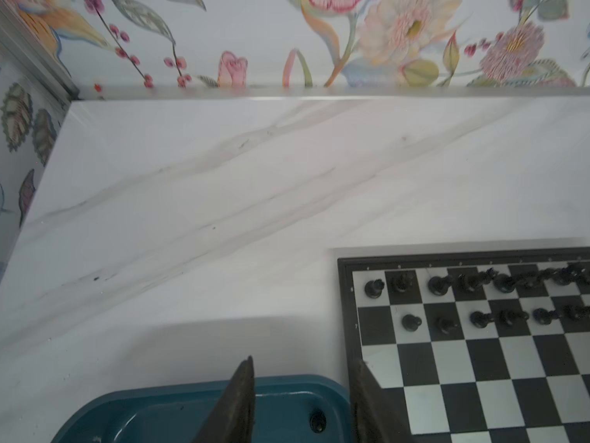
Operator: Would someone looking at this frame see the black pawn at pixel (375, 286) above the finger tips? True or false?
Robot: true
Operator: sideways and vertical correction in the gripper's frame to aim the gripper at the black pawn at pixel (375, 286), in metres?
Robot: 0.076 m right, 0.082 m down
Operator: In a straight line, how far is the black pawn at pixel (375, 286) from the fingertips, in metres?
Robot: 0.189 m
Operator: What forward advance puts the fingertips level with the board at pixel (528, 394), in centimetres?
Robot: 9.3 cm
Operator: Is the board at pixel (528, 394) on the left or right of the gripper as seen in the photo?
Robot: right
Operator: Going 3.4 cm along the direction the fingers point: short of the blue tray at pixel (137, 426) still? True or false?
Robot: true
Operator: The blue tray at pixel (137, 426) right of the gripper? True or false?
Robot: false
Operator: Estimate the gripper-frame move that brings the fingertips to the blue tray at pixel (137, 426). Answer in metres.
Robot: 0.156 m left, 0.182 m down, 0.083 m forward
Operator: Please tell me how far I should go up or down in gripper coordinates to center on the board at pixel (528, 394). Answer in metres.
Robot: 0.159 m down
